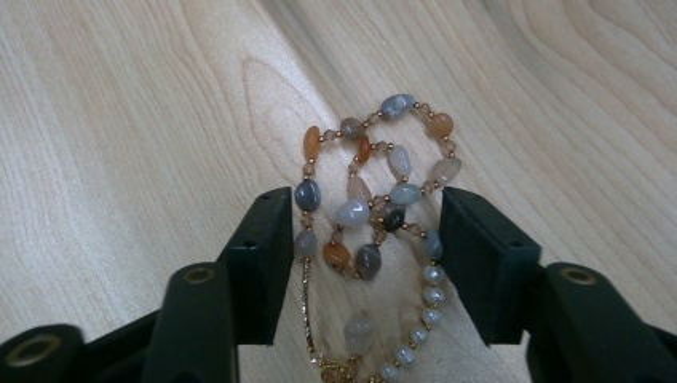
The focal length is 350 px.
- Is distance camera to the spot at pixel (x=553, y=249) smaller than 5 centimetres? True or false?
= false
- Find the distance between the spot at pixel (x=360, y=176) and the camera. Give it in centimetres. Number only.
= 11.6
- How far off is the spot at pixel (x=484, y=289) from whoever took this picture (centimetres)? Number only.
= 7.3
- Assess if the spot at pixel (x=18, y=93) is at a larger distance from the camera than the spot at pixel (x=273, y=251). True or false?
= true
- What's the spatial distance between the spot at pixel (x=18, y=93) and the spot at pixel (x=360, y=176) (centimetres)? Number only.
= 12.2
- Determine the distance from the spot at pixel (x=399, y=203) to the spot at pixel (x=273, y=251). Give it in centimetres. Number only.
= 4.8
